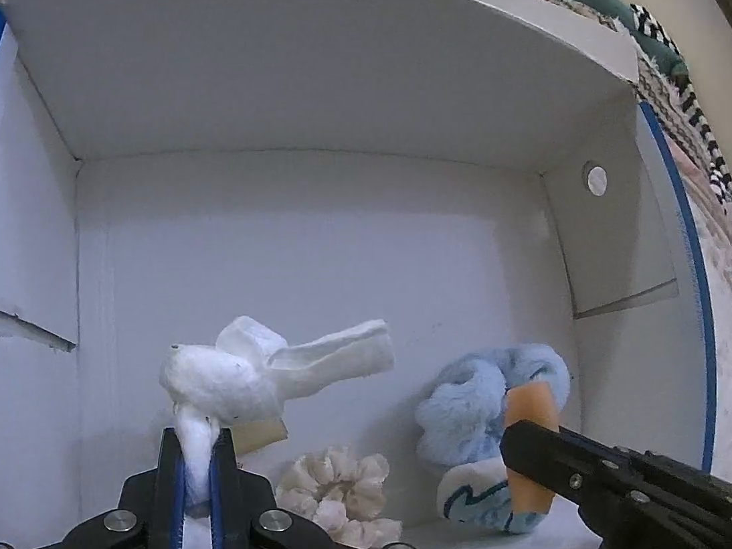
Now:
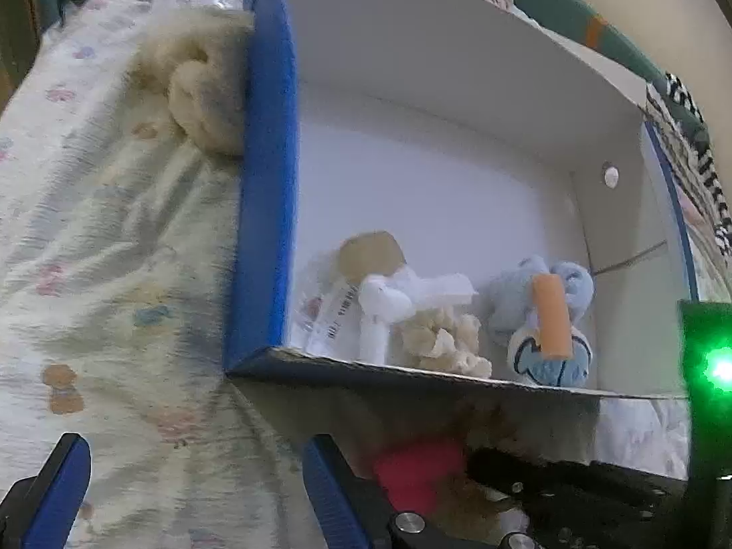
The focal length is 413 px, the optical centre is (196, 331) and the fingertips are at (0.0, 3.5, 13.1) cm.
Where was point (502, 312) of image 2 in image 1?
[432, 443]
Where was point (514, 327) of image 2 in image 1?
[447, 463]
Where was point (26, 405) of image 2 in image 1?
out of view
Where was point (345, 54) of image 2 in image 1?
[172, 107]
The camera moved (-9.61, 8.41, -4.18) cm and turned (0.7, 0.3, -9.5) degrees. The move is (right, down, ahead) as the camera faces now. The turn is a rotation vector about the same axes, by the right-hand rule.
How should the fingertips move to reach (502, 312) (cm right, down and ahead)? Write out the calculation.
In image 1: (432, 443)
Lens distortion: too large to triangulate
Depth by eye ≈ 20.9 cm
Right of the camera ≈ 19.4 cm
Down from the camera ≈ -1.2 cm
From the fingertips = (right, down, depth) - fingertips = (19.4, -1.2, 20.9) - (0.0, 3.5, 13.1) = (19.4, -4.7, 7.8) cm
Would closing now pinch that exact spot? no
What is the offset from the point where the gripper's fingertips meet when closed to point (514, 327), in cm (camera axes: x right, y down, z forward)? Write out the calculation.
In image 1: (447, 463)
Lens distortion: too large to triangulate
Depth by eye ≈ 20.3 cm
Right of the camera ≈ 20.0 cm
Down from the camera ≈ -0.3 cm
From the fingertips = (right, down, depth) - fingertips = (20.0, -0.3, 20.3) - (0.0, 3.5, 13.1) = (20.0, -3.8, 7.2) cm
Would closing now pinch that exact spot? no
